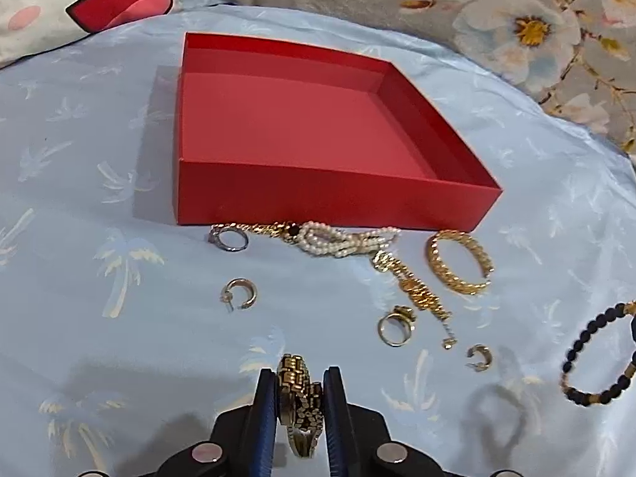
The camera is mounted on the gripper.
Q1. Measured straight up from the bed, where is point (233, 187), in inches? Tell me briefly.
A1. Its height is 1 inch.

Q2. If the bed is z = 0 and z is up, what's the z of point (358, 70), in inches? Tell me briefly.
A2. It's 1 inch up.

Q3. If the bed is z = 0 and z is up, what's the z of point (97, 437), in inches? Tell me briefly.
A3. Its height is 0 inches.

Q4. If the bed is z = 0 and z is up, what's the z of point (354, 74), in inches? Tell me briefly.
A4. Its height is 1 inch.

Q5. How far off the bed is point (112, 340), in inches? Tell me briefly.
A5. It's 0 inches up.

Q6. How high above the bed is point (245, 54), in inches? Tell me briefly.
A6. It's 1 inch up.

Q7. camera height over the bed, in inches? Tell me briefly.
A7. It's 7 inches up.

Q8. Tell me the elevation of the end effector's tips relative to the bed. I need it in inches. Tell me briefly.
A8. I'd estimate 2 inches.

